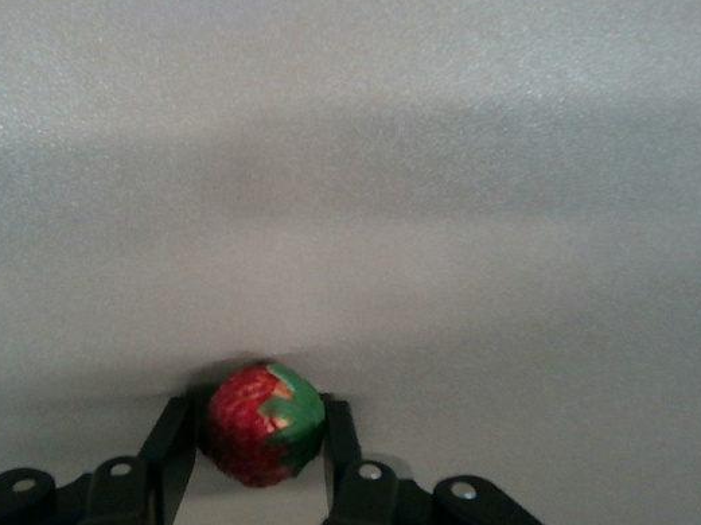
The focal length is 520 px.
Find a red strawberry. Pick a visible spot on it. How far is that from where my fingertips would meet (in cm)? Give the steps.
Where the fingertips would meet: at (258, 448), depth ≈ 16.4 cm
Red strawberry: at (264, 413), depth ≈ 13.6 cm
Ahead = object depth - fingertip depth = 13.6 - 16.4 = -2.8 cm
Right of the fingertips ≈ 0.3 cm
Down from the fingertips ≈ -2.0 cm
Total distance = sqrt(ahead^2 + right^2 + down^2) = sqrt((-2.8)^2 + 0.3^2 + (-2.0)^2) = 3.5 cm
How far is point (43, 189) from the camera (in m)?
0.139
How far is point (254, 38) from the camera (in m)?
0.133
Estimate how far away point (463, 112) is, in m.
0.139
